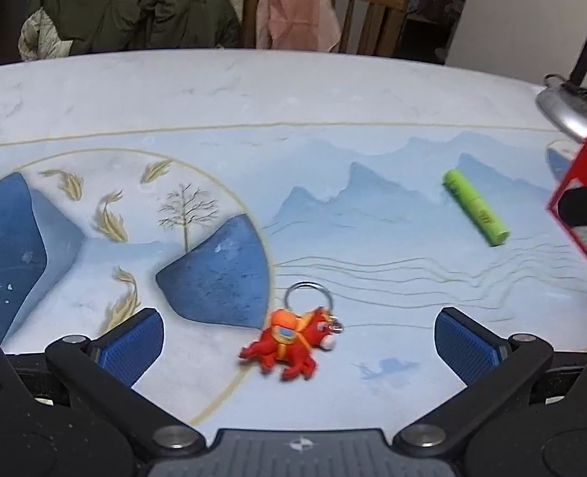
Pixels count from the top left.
1. Estimate the distance from the camera to point (89, 21).
around 93.7 cm
2. Estimate depth: point (167, 253).
around 26.7 cm
3. Which lies at the greater depth: point (394, 348) or point (57, 52)?
point (57, 52)
